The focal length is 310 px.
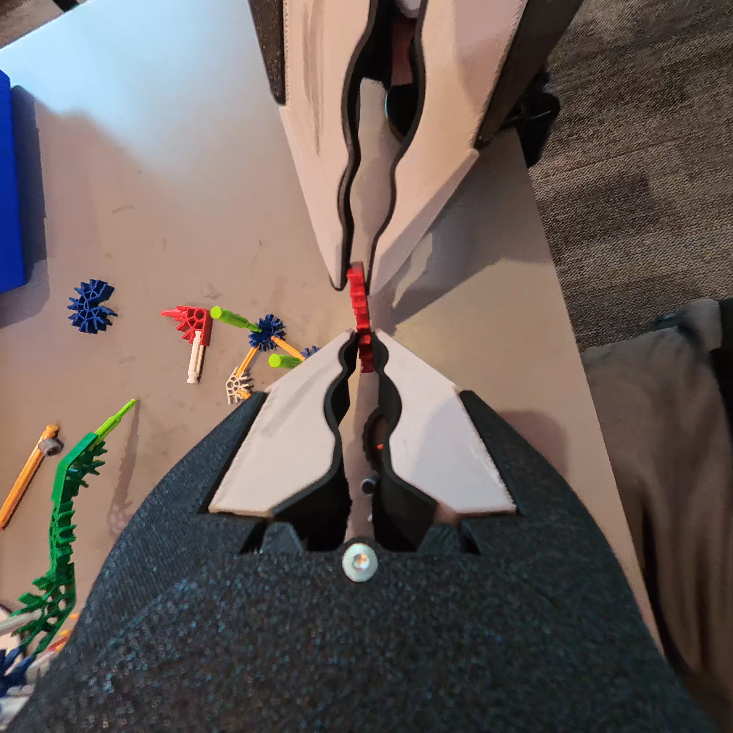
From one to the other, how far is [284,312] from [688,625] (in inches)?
13.40

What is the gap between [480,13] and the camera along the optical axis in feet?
0.261

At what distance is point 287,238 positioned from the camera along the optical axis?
0.191 metres

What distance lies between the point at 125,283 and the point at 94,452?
0.377 ft

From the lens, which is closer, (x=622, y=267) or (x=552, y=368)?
(x=552, y=368)

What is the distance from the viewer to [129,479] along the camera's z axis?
0.201 m

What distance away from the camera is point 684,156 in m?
0.781

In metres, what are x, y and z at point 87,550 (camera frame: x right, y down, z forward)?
(-0.184, 0.121, 0.203)

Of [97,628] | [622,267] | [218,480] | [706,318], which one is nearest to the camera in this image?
[97,628]

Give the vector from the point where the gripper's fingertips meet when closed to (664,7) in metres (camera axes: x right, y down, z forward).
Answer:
(0.799, -0.946, 0.672)

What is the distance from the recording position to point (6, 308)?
23.8cm

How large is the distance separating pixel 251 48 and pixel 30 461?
321mm

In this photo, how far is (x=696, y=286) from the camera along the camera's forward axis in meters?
0.753

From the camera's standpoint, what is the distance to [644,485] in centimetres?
19.3

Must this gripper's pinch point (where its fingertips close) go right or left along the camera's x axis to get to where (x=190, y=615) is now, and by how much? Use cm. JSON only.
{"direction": "left", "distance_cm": 2.6}

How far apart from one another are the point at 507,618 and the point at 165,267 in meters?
0.251

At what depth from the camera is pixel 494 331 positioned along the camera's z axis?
6.31 inches

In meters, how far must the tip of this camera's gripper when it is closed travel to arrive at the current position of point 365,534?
0.107

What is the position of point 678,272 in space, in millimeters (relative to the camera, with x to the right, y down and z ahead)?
(773, -232, 763)

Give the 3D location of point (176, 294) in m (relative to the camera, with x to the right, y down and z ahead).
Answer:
(-0.127, -0.048, 0.206)

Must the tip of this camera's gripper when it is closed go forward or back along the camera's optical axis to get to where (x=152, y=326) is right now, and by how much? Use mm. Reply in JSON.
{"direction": "forward", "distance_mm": 56}

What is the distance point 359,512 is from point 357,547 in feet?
0.403

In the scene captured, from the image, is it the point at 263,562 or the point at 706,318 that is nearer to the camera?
the point at 263,562

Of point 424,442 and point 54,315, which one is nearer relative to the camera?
point 424,442

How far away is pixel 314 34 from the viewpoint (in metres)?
0.087

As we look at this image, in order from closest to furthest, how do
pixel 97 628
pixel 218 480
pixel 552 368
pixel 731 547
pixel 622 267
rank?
1. pixel 97 628
2. pixel 218 480
3. pixel 552 368
4. pixel 731 547
5. pixel 622 267

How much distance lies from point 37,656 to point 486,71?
0.291 metres
